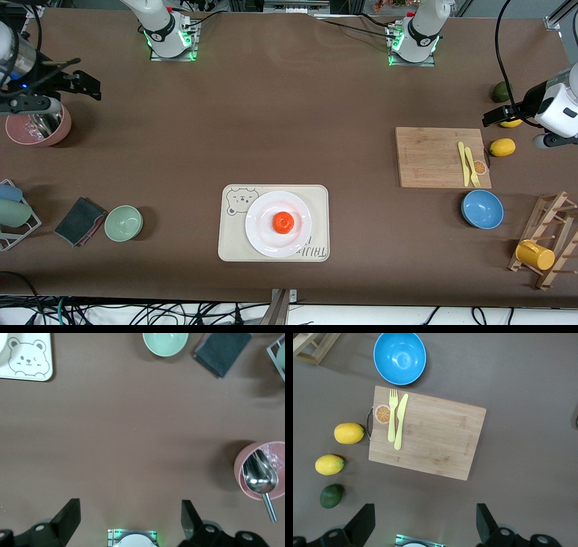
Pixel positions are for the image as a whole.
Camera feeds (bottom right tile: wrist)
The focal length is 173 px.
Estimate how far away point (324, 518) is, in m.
0.65
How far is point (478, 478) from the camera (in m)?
0.57
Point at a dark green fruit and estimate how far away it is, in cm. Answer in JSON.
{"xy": [331, 496], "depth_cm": 55.6}
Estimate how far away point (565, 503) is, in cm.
58.3
